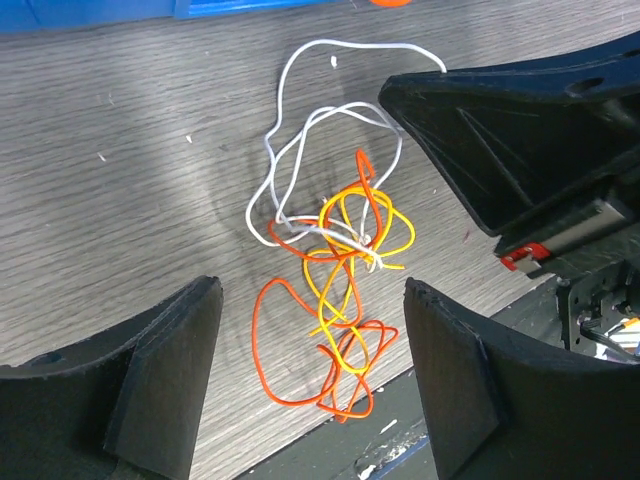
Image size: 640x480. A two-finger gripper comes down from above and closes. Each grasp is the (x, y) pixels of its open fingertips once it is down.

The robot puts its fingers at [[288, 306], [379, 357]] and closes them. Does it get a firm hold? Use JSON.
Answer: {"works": true}

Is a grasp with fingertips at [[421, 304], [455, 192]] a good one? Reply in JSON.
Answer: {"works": false, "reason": "misses"}

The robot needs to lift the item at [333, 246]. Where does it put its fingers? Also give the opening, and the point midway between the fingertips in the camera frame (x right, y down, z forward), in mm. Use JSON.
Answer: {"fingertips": [[248, 374], [394, 321]], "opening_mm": 90, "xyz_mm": [4, 56, 213]}

